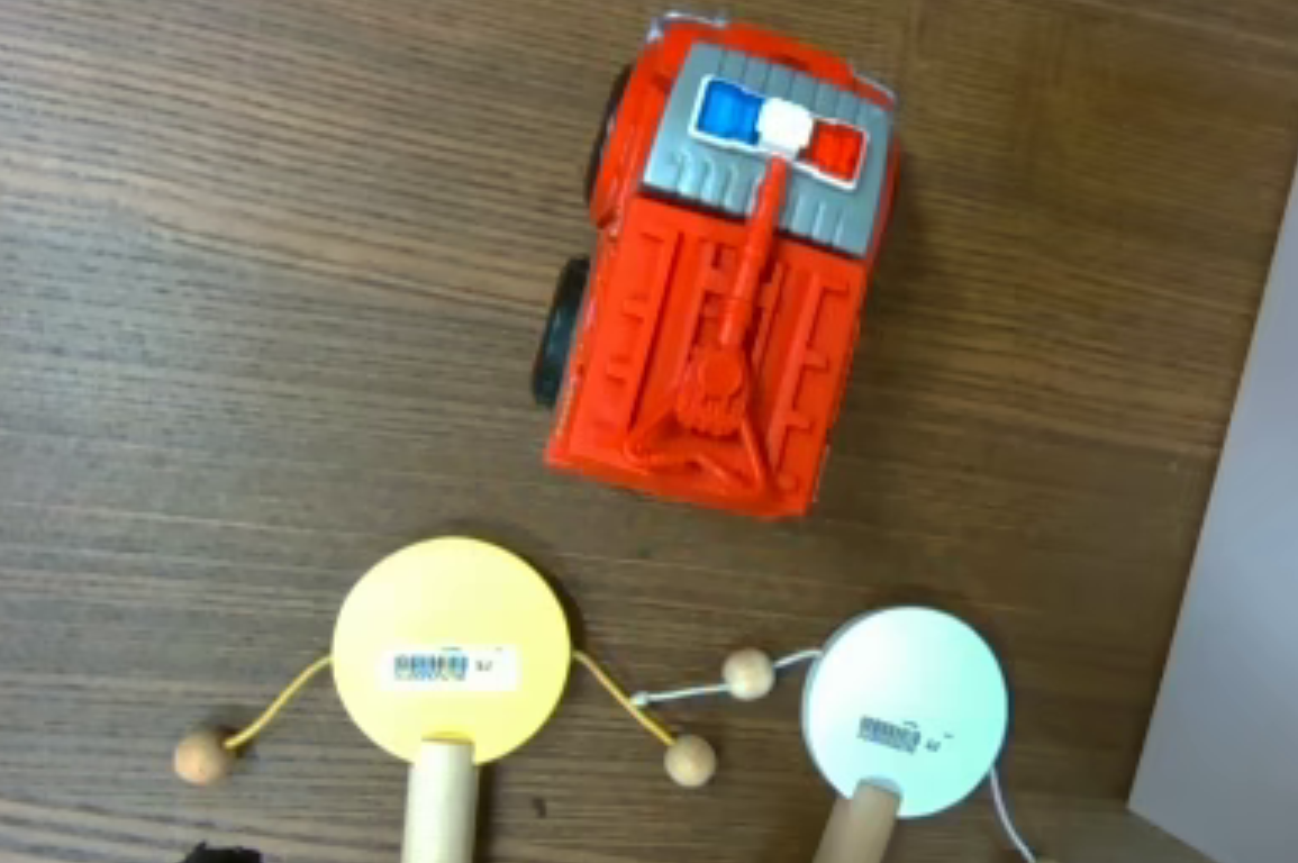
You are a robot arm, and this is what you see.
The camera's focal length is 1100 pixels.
Would you mind estimating how wide the red toy car seen at column 743, row 160 is? Roughly is fine.
5 centimetres
How far does the red toy car seen at column 743, row 160 extend at its longest? Roughly is fine.
9 centimetres
Identify whichever of the red toy car seen at column 743, row 160 and the yellow disc toy seen at column 450, row 628 lies farther from the camera.
the yellow disc toy
